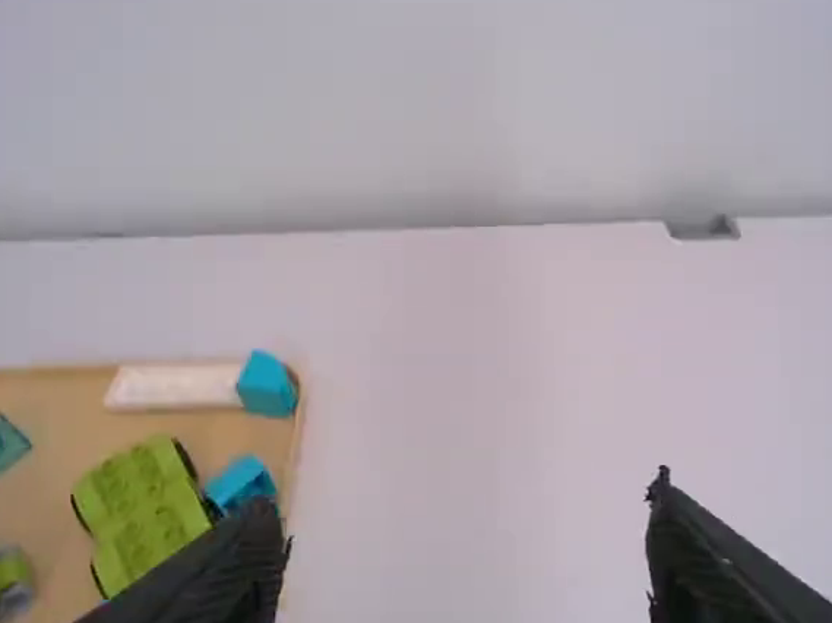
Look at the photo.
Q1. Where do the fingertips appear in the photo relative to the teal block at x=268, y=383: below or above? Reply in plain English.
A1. In the photo, the fingertips are below the teal block at x=268, y=383.

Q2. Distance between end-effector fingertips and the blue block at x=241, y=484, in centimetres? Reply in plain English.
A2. Roughly 26.6 cm.

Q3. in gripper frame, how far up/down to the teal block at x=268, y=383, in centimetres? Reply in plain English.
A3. It's 13.1 cm down in the gripper's frame.

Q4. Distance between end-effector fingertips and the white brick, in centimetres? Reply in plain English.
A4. Roughly 35.7 cm.

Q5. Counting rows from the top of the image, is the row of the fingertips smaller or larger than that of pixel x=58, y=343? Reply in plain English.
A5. The row number is larger for the fingertips.

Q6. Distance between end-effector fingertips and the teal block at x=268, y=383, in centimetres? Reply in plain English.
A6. Roughly 30.3 cm.

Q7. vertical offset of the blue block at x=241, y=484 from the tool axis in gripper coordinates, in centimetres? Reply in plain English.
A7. Move 15.6 cm down.

